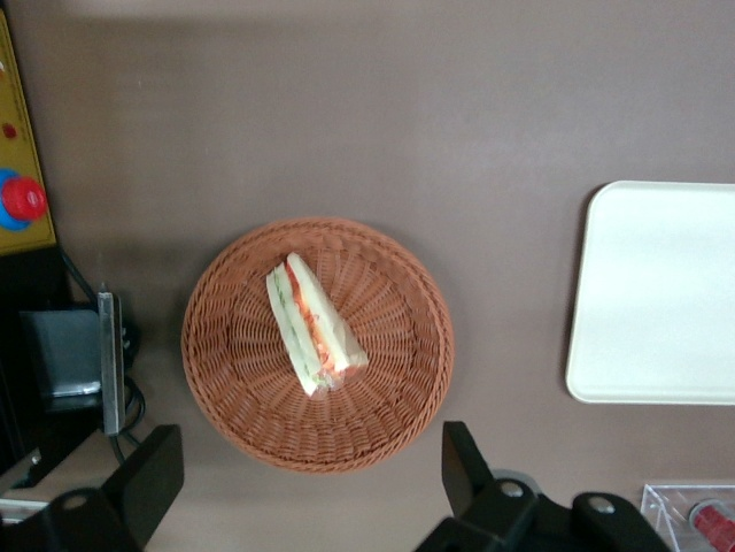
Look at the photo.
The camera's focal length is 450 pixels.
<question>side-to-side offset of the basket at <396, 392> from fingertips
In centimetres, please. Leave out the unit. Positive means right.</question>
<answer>4.6</answer>
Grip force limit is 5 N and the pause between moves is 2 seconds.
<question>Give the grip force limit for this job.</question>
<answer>5 N</answer>
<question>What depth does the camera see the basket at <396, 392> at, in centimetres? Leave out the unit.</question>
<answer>53.5</answer>
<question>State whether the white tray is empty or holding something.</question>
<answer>Empty, as far as is visible.</answer>
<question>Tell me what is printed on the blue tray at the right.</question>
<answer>The tray is white and looks plain.</answer>
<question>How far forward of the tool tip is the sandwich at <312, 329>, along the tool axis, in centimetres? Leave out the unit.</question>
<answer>26.1</answer>
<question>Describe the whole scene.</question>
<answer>A wrapped sandwich sits in a round brown wicker basket on a plain greyish surface, with a white tray to the right. At the left is a yellow panel with a red button on a blue base, and black gripper parts show along the bottom. A clear container with a red item inside is partly visible in the lower right corner.</answer>
